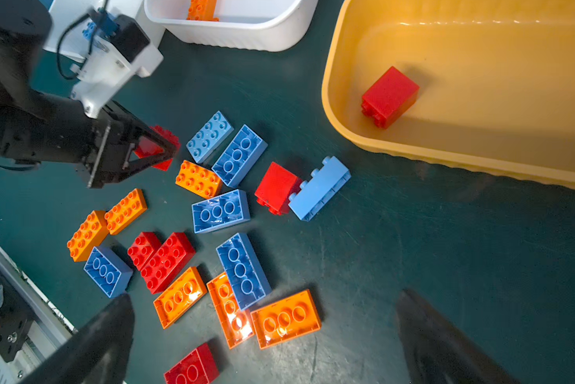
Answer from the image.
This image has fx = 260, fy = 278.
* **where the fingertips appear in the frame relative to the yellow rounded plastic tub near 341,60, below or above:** below
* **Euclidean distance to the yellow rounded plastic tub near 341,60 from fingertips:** 237mm
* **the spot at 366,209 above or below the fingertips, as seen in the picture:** above
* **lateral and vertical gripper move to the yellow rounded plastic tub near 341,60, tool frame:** right by 82mm, up by 57mm
